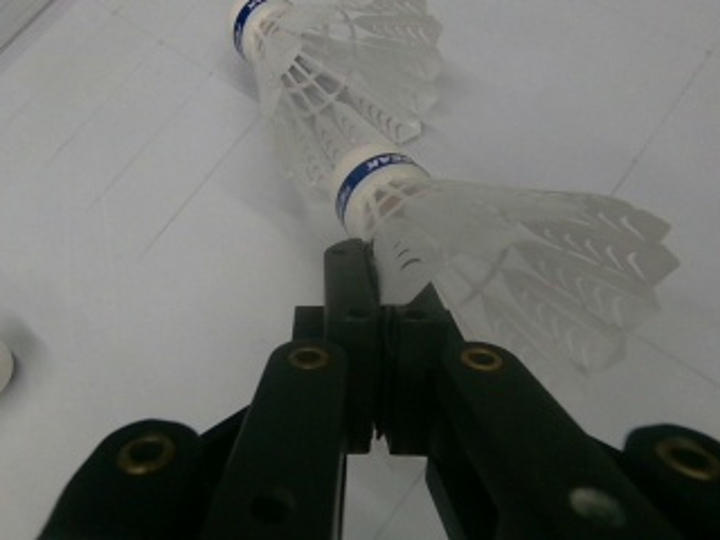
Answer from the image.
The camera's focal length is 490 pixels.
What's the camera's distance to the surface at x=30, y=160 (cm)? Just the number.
18.7

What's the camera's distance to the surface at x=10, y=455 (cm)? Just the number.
15.4

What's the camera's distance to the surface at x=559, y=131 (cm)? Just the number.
17.4

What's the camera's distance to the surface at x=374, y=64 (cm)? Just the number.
16.8

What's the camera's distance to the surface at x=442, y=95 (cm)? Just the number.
18.1

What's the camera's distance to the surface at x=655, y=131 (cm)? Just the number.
17.1

